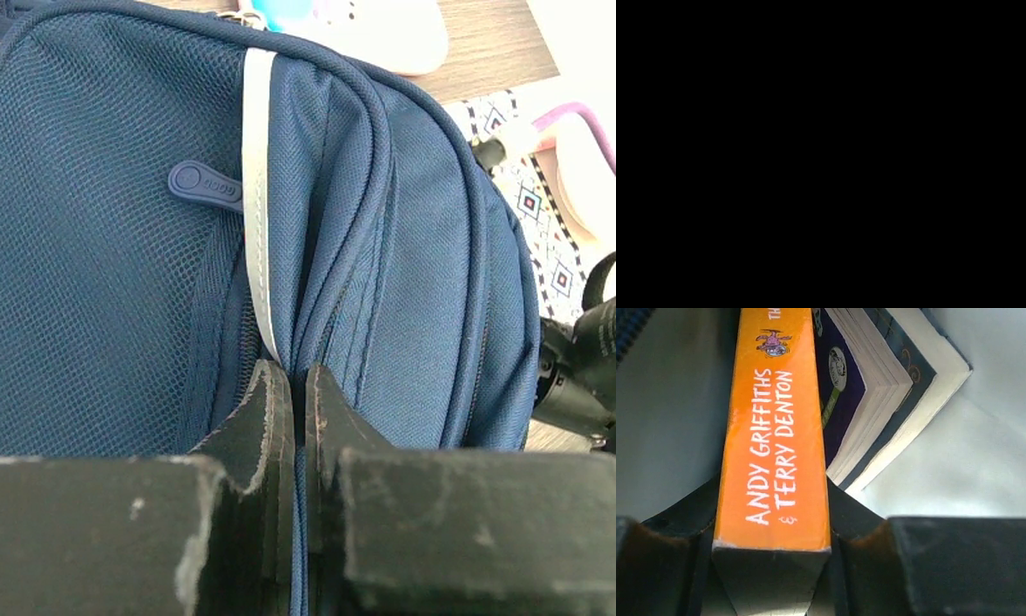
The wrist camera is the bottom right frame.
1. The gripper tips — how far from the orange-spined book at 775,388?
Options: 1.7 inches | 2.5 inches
2.5 inches
